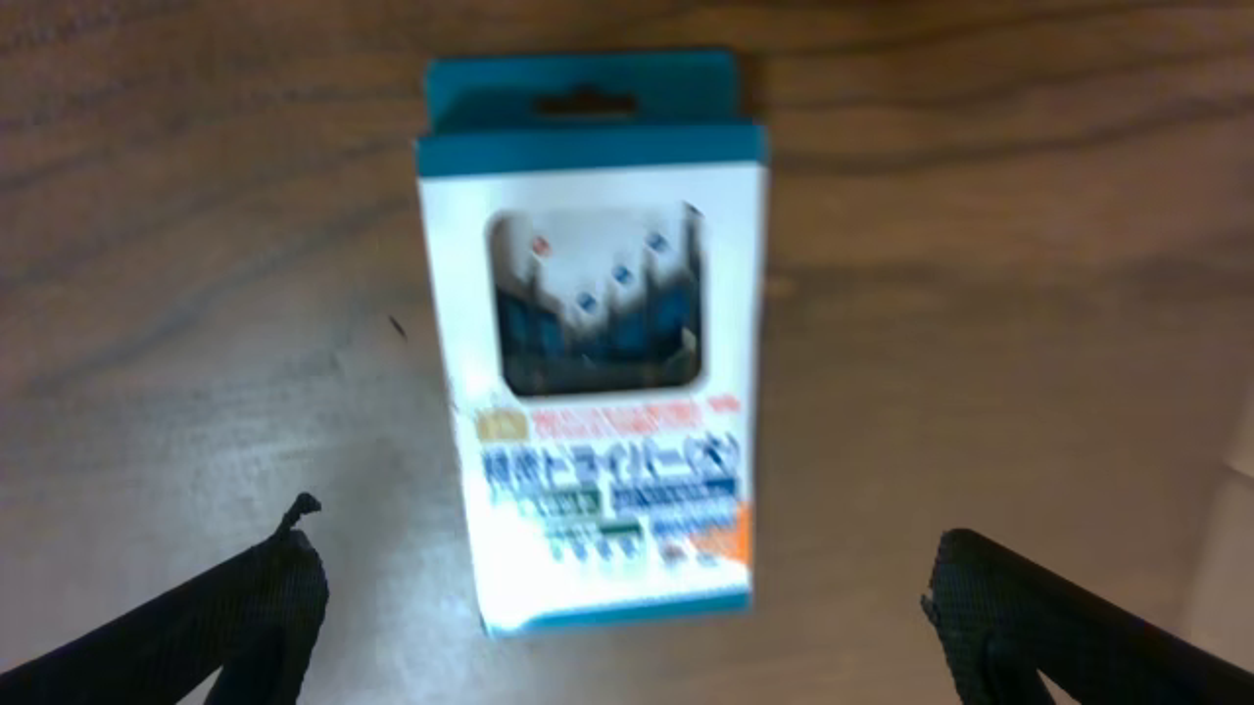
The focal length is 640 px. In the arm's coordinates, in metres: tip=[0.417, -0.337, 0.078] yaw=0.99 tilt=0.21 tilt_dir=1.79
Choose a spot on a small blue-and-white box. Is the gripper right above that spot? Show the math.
Small blue-and-white box: pixel (600, 331)
Going straight down, the gripper lands at: (582, 417)
Error right in the image ~ 0.005 m
Error up in the image ~ 0.021 m
Image right, in the arm's axes = (cos(yaw), sin(yaw)) = (cos(0.99), sin(0.99)) = (0.549, 0.836)
Image up, in the arm's axes = (-sin(yaw), cos(yaw)) = (-0.836, 0.549)
Move = error right * image right + error up * image up = 0.005 * (0.549, 0.836) + 0.021 * (-0.836, 0.549) = (-0.015, 0.016) m
Target = tip + move = (0.417, -0.337) + (-0.015, 0.016) = (0.402, -0.321) m
Distance to move = sqrt((-0.015)**2 + 0.016**2) = 0.022 m
Lined up (within 0.02 m)? 0.022 >= 0.02, so no
